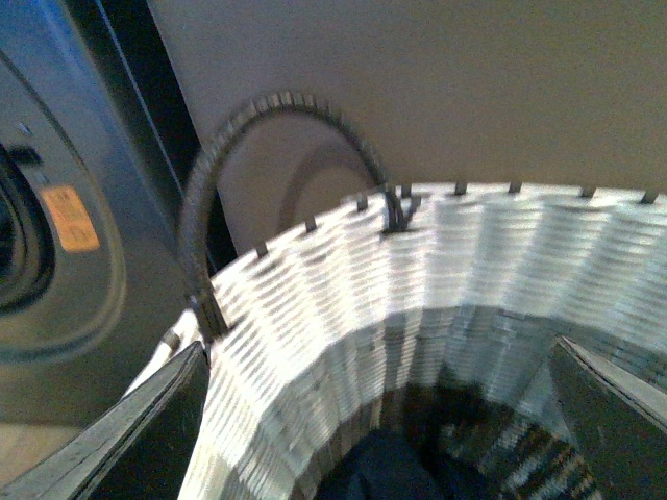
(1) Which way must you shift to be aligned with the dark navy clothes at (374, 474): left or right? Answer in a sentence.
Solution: The side of the gripper that the dark navy clothes at (374, 474) is on is the right.
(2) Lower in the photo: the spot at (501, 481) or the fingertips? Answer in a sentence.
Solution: The spot at (501, 481) is lower in the photo.
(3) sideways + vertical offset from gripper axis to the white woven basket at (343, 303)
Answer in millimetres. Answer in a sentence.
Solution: It's 2 millimetres left and 114 millimetres down in the gripper's frame.
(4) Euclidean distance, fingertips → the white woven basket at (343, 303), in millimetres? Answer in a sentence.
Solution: The Euclidean distance from the gripper fingertips to the white woven basket at (343, 303) is 204 millimetres.
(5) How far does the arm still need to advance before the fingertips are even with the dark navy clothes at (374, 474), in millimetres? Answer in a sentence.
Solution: Moving straight along its axis, the tool tip reaches the level of the dark navy clothes at (374, 474) after 164 millimetres.
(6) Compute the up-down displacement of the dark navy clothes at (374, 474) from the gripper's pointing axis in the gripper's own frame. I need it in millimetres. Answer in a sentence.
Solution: In the wrist camera image, the vertical offset of the dark navy clothes at (374, 474) from the gripper's pointing line is 315 millimetres down.
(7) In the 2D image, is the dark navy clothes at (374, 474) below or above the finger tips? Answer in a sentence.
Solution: The dark navy clothes at (374, 474) appears below the finger tips in the 2D image.
